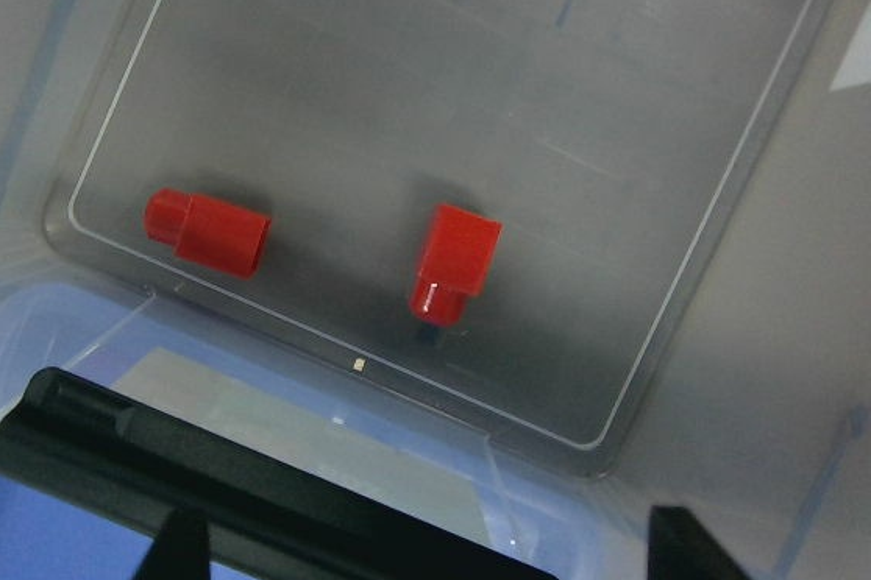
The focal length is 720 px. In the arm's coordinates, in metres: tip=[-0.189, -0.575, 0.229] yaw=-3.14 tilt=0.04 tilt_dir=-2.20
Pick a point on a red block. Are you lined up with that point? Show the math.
Red block: pixel (213, 233)
Going straight down, the gripper lands at: (390, 334)
Offset right in the picture ≈ -0.085 m
Offset up in the picture ≈ 0.056 m
Picture right, in the arm's axes = (cos(yaw), sin(yaw)) = (cos(-3.14), sin(-3.14)) = (-1.000, -0.002)
Picture up, in the arm's axes = (-sin(yaw), cos(yaw)) = (0.002, -1.000)
Move = offset right · picture right + offset up · picture up = -0.085 · (-1.000, -0.002) + 0.056 · (0.002, -1.000) = (0.085, -0.056) m
Goal = tip + move = (-0.189, -0.575) + (0.085, -0.056) = (-0.104, -0.631) m
Distance to move = √(0.085² + (-0.056)²) = 0.102 m
Lined up (within 0.02 m)? 0.102 ≥ 0.02, so no
